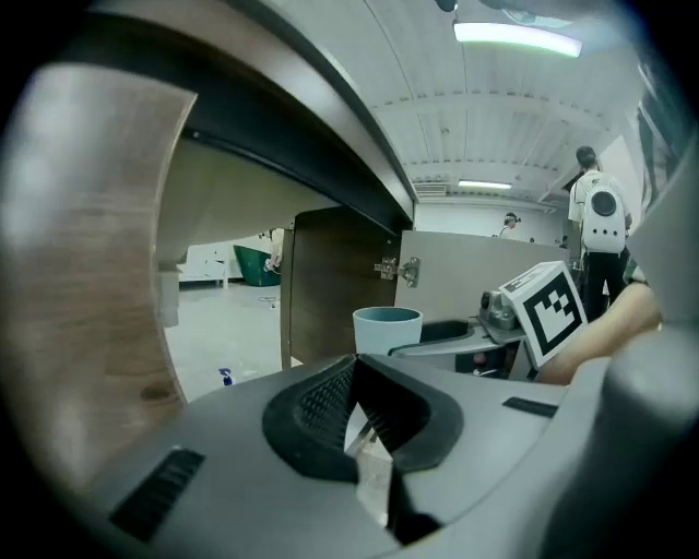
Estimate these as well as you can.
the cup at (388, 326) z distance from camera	0.5 feet
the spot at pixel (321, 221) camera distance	1.6 feet
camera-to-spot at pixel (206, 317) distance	3.9 feet
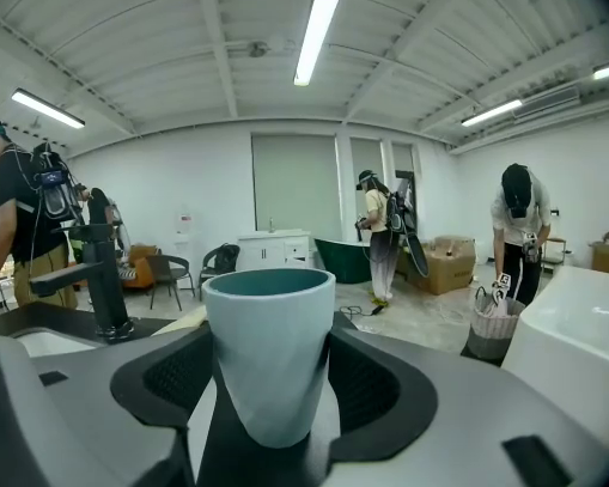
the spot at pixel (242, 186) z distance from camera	9.0 feet
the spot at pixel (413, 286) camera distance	7.9 feet
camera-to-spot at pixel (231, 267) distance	6.8 feet
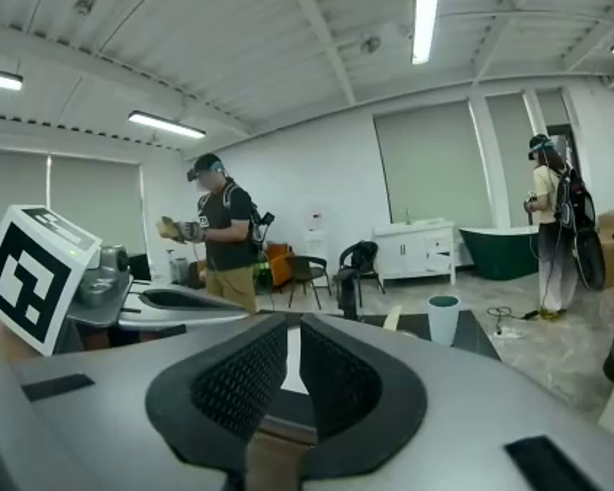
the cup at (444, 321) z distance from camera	1.7 feet
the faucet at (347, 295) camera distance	2.4 feet
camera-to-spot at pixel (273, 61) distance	6.3 feet
